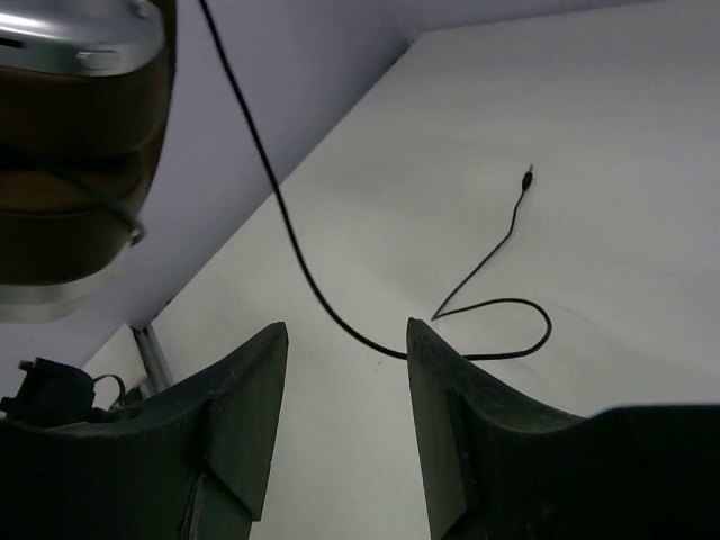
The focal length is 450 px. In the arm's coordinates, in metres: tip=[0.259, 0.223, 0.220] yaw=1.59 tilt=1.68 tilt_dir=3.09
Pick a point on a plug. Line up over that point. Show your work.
Plug: at (529, 173)
Going straight down, the gripper lands at: (527, 513)
Error right in the image ≈ 0.089 m
Error up in the image ≈ 0.282 m
Image right, in the arm's axes = (cos(yaw), sin(yaw)) = (cos(1.59), sin(1.59)) = (-0.019, 1.000)
Image up, in the arm's axes = (-sin(yaw), cos(yaw)) = (-1.000, -0.019)
Move = error right × image right + error up × image up = 0.089 × (-0.019, 1.000) + 0.282 × (-1.000, -0.019) = (-0.284, 0.084) m
Goal = tip + move = (0.259, 0.223) + (-0.284, 0.084) = (-0.025, 0.307) m
Length of the move = √((-0.284)² + 0.084²) = 0.296 m
Already lined up (within 0.02 m)? 0.296 ≥ 0.02, so no
